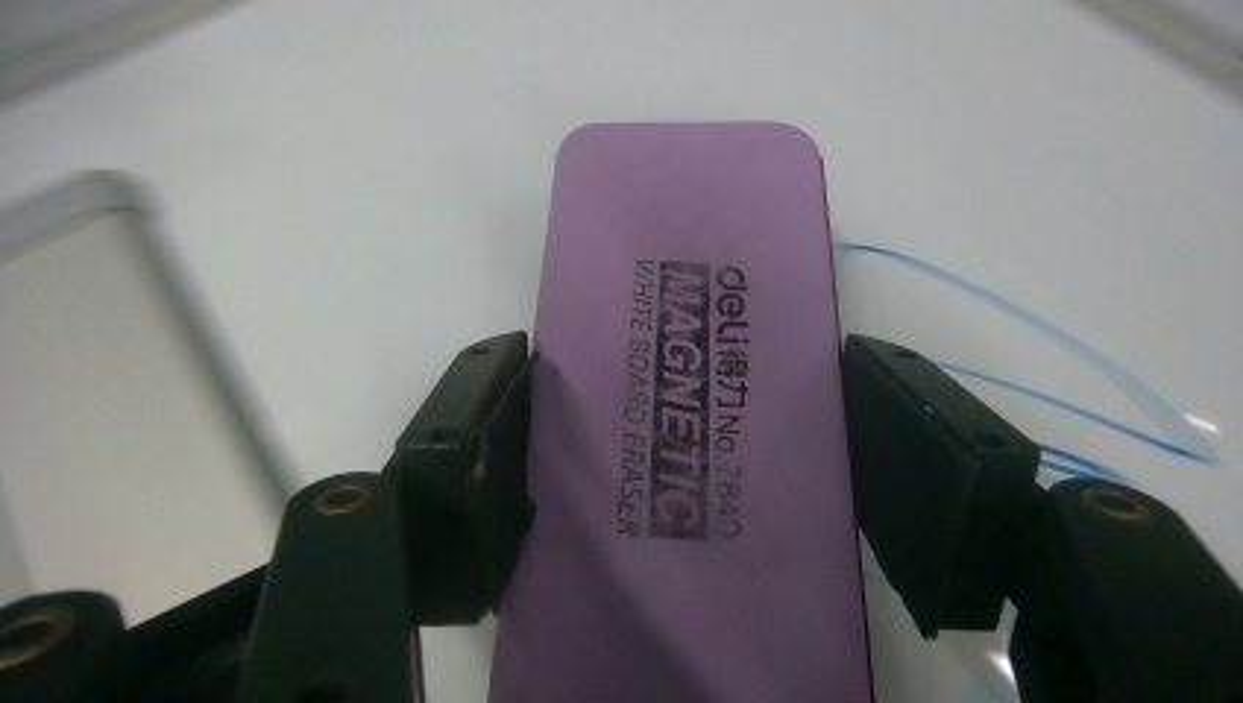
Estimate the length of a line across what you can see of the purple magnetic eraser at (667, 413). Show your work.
Actual size: about 4.1 cm
Edge pixels: (535, 413), (842, 413)
Size in the image = 842 - 535 = 307 px
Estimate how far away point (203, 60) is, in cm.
17.6
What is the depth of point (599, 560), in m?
0.079
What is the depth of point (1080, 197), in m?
0.149
